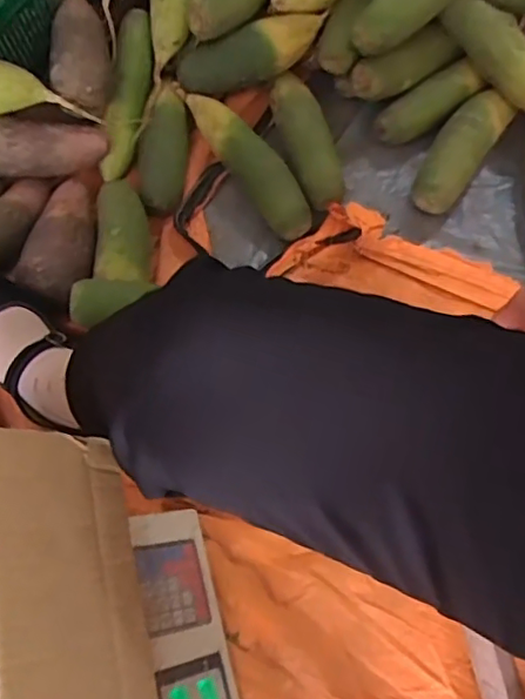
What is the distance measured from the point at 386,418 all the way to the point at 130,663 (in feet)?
0.588

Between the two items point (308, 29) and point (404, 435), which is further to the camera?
point (308, 29)

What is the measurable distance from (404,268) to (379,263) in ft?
0.094

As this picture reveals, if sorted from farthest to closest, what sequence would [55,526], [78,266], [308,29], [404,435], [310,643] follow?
[308,29], [78,266], [310,643], [55,526], [404,435]

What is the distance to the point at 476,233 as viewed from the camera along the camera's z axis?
0.778m

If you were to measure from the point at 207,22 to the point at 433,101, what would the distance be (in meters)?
0.280

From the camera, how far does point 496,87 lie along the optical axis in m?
0.793

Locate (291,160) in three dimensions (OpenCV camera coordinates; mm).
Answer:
(34, -222, 781)

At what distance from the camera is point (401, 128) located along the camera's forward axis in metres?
0.801

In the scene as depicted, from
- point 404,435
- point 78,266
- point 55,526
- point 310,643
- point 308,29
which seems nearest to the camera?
point 404,435

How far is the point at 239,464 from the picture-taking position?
28.1 centimetres

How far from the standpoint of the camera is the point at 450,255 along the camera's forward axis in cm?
75.3

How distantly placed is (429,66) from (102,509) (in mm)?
688

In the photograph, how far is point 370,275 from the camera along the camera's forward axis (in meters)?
0.781

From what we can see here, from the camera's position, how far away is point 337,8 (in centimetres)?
76.4

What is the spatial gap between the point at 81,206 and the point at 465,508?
58.6 cm

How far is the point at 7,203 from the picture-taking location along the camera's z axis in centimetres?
73.0

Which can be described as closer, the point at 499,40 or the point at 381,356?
the point at 381,356

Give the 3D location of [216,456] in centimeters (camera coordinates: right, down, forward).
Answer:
(-2.0, 4.6, 28.3)

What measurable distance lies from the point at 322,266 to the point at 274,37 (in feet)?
0.885

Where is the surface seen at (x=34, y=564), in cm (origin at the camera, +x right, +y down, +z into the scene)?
(-10.7, 10.1, 30.3)

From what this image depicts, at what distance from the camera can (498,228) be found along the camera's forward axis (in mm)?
775

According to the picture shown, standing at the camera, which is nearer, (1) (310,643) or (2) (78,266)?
(1) (310,643)
